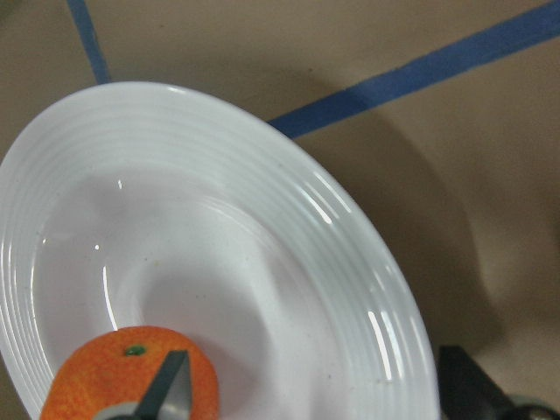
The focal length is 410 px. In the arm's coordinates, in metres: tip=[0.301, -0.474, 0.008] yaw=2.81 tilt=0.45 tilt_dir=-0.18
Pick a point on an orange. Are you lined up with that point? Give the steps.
Orange: at (101, 376)
Where the gripper would land: (313, 354)
Gap right in the image ≈ -0.069 m
Gap up in the image ≈ -0.002 m
Image right, in the arm's axes = (cos(yaw), sin(yaw)) = (cos(2.81), sin(2.81)) = (-0.946, 0.326)
Image up, in the arm's axes = (-sin(yaw), cos(yaw)) = (-0.326, -0.946)
Move = gap right · image right + gap up · image up = -0.069 · (-0.946, 0.326) + (-0.002) · (-0.326, -0.946) = (0.066, -0.021) m
Target = tip + move = (0.301, -0.474) + (0.066, -0.021) = (0.367, -0.495) m
Length of the move = √(0.066² + (-0.021)²) = 0.069 m
Lined up (within 0.02 m)? 0.069 ≥ 0.02, so no
